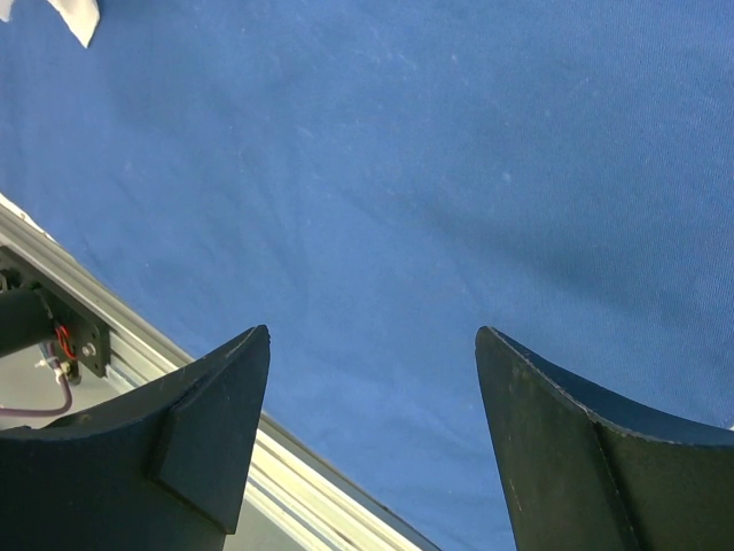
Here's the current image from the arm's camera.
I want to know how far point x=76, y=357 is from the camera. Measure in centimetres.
48.5 cm
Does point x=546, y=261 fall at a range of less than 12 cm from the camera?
no
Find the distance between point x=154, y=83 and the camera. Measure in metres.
0.290 m
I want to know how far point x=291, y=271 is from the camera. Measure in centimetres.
27.8 cm
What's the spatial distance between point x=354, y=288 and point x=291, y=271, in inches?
1.8 in
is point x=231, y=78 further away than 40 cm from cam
no
